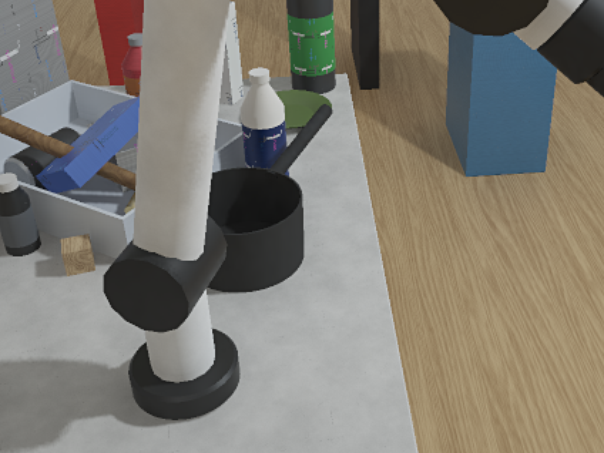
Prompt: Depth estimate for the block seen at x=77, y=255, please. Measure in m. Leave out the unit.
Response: 1.16

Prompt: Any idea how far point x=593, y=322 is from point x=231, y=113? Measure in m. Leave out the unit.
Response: 1.20

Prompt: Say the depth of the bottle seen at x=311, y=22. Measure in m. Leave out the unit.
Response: 1.52

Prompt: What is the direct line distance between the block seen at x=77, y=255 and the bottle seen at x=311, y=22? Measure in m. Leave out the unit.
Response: 0.64

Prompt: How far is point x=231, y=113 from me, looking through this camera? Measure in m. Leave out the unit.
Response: 1.56

